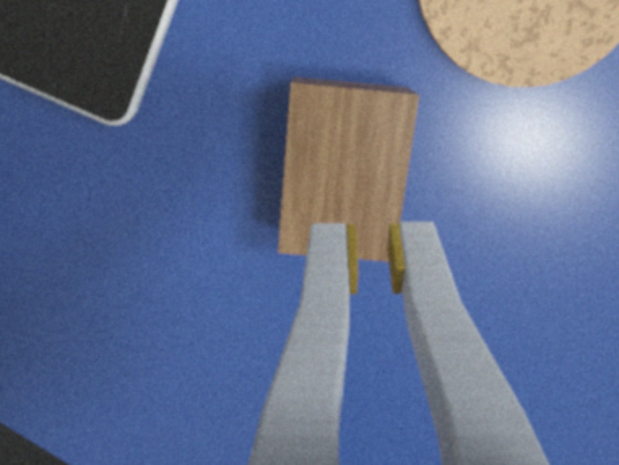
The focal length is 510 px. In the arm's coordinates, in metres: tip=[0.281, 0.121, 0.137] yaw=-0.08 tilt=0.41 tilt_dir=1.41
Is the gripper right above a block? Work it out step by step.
Block: pixel (346, 161)
Where the gripper would land: (347, 155)
Error right in the picture ≈ -0.001 m
Error up in the picture ≈ -0.003 m
Picture right, in the arm's axes = (cos(yaw), sin(yaw)) = (cos(-0.08), sin(-0.08)) = (0.997, -0.080)
Picture up, in the arm's axes = (-sin(yaw), cos(yaw)) = (0.080, 0.997)
Move = error right * picture right + error up * picture up = -0.001 * (0.997, -0.080) + (-0.003) * (0.080, 0.997) = (-0.001, -0.003) m
Goal = tip + move = (0.281, 0.121) + (-0.001, -0.003) = (0.280, 0.118) m
Distance to move = sqrt((-0.001)^2 + (-0.003)^2) = 0.003 m
Lined up (within 0.02 m)? 0.003 < 0.02, so yes
